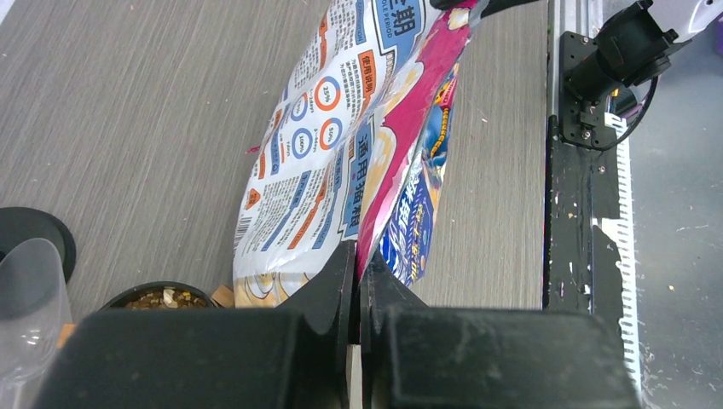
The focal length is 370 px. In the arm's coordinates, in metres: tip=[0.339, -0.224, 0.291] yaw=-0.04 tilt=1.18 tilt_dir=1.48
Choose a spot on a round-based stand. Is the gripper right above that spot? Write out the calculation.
Round-based stand: at (26, 223)
Spot straight below the gripper: (353, 250)
Gap right in the picture ≈ -0.296 m
Gap up in the picture ≈ 0.064 m
Picture right, in the arm's axes = (cos(yaw), sin(yaw)) = (cos(-0.04), sin(-0.04)) = (0.999, -0.040)
Picture up, in the arm's axes = (-sin(yaw), cos(yaw)) = (0.040, 0.999)
Move = gap right × picture right + gap up × picture up = -0.296 × (0.999, -0.040) + 0.064 × (0.040, 0.999) = (-0.293, 0.076) m
Goal = tip + move = (0.339, -0.224) + (-0.293, 0.076) = (0.046, -0.148) m
Distance to move = √((-0.293)² + 0.076²) = 0.303 m
Lined up (within 0.02 m)? 0.303 ≥ 0.02, so no
